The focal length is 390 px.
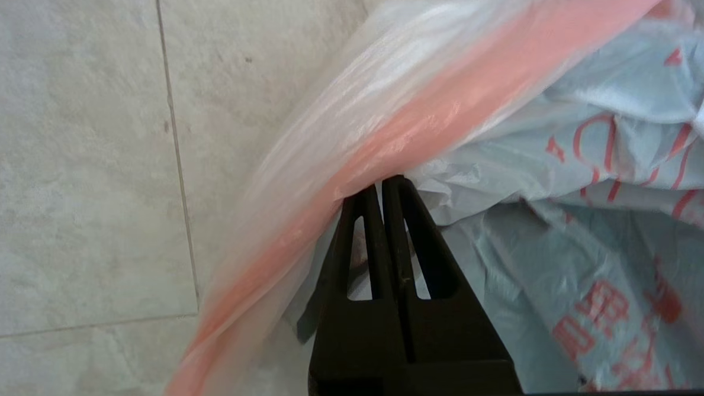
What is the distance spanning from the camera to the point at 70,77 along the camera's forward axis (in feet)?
1.162

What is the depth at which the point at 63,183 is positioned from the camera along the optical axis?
1.200 ft

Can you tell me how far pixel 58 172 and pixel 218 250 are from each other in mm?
168

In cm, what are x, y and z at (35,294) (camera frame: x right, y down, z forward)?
(-31.6, 9.7, 37.6)

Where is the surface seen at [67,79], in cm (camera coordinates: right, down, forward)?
(-26.6, -11.1, 35.4)

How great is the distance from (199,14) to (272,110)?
11.1cm

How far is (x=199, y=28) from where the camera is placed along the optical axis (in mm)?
365

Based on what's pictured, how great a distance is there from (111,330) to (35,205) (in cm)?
14.4

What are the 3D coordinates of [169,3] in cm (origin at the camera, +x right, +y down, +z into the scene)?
(-17.2, -18.3, 35.8)

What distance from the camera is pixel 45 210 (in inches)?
14.43

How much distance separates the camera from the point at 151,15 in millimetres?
357

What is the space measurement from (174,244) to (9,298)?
168 mm

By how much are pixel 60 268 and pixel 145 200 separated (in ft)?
0.356

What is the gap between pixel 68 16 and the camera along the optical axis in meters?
0.347

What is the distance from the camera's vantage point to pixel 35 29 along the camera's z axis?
344mm

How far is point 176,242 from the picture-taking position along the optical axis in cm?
38.8

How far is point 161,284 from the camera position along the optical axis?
39.1 centimetres

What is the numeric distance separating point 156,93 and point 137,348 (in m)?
0.262
